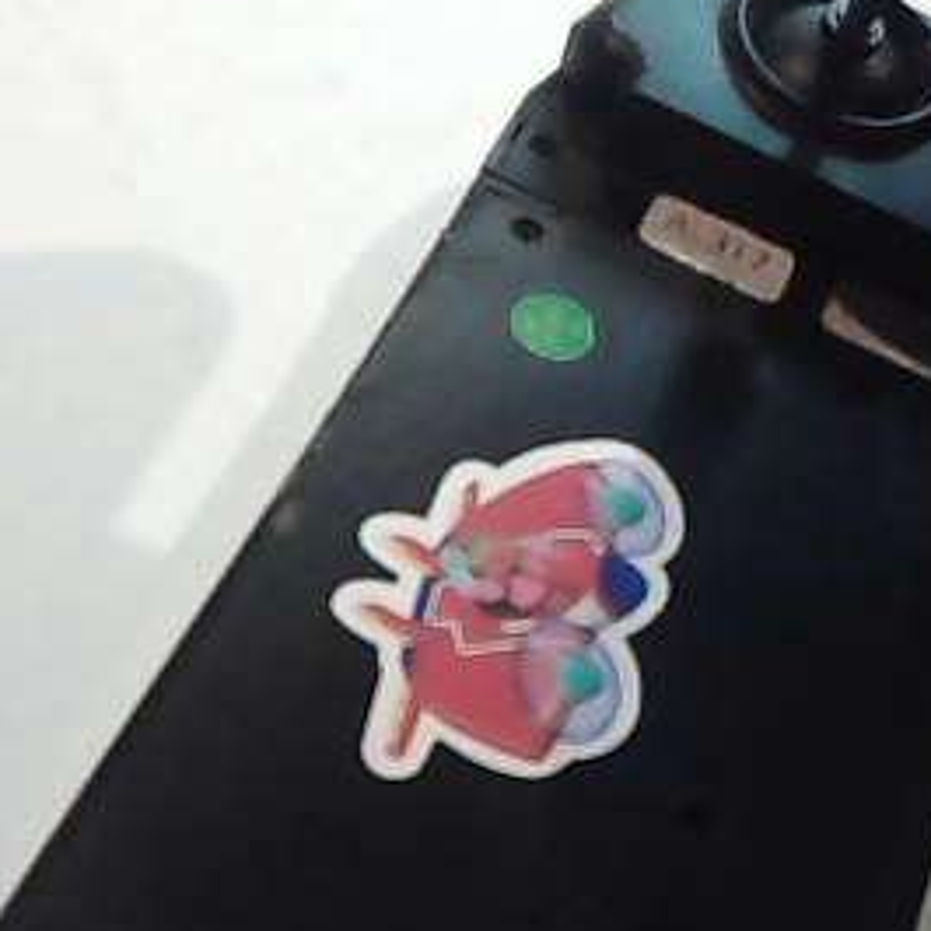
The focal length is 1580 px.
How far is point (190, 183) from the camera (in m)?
0.214
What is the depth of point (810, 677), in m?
0.176
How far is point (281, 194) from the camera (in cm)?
21.9
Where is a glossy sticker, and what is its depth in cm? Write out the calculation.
Pixel: (516, 593)
Endpoints: (337, 614), (659, 606)
Apparent span = sqrt((659 - 337)^2 + (614 - 606)^2) = 322 px
True span: about 3.6 cm
Distance = focal length * true span / apparent span = 1580 * 3.6 / 322 = 17.7 cm
